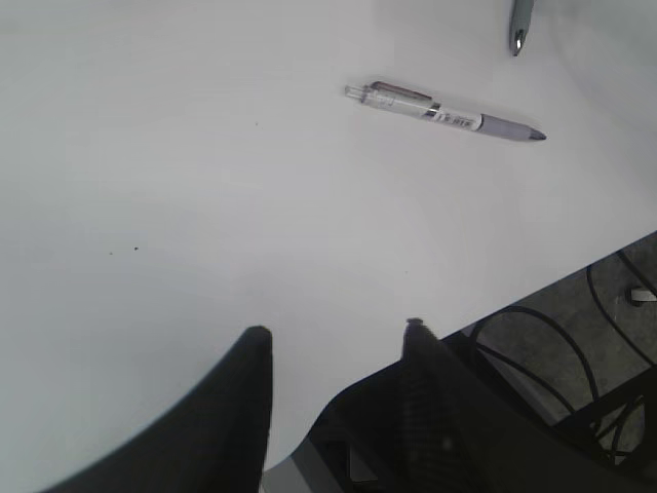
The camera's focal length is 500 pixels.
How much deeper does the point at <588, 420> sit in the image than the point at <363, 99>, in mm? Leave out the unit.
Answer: 204
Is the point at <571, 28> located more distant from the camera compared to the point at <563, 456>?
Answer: Yes.
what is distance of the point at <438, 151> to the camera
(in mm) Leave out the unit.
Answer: 339
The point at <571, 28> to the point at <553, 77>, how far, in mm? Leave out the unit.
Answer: 39
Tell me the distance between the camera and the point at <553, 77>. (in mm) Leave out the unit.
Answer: 365
